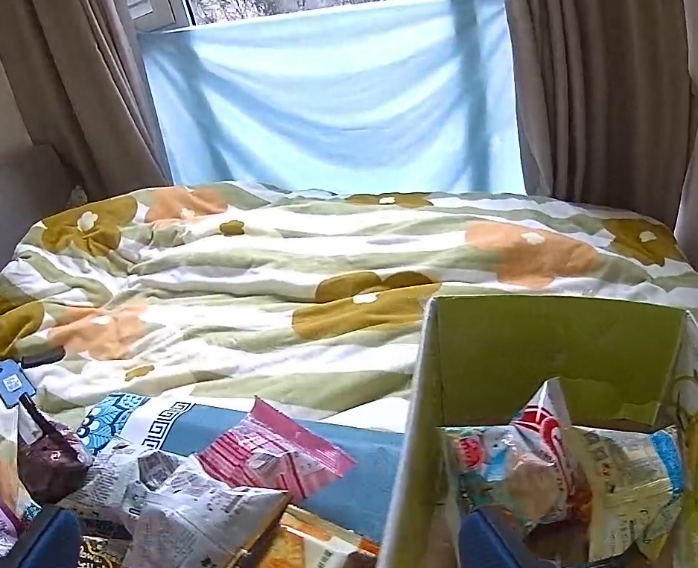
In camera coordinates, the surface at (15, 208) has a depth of 1.16 m.
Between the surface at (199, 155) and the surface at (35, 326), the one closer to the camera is the surface at (35, 326).
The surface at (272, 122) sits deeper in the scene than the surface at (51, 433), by 1.15 m.
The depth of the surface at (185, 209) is 1.25 m.
